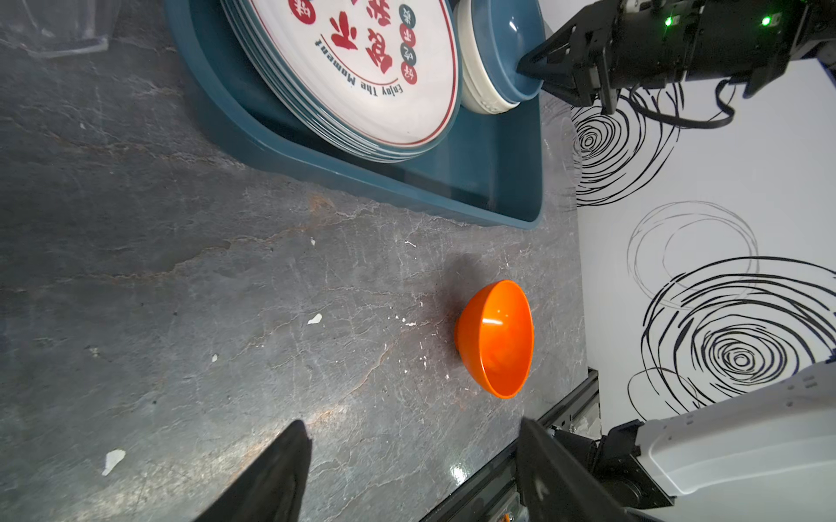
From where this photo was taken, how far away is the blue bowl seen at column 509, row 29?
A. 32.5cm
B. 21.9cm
A.
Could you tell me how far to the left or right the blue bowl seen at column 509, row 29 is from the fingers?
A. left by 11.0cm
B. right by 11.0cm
B.
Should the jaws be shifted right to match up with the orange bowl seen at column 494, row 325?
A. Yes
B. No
A.
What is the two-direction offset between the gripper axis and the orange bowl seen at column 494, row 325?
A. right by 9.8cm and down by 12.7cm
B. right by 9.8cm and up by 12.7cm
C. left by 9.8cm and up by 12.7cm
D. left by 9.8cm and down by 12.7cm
A.
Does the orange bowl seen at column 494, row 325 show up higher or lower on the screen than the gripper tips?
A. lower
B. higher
B.
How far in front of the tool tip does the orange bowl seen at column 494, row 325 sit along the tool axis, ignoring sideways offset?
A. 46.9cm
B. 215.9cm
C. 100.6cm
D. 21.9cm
D.
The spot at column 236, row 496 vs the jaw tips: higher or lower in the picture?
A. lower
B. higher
A.
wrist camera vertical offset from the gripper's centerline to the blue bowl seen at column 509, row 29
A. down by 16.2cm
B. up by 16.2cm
B.
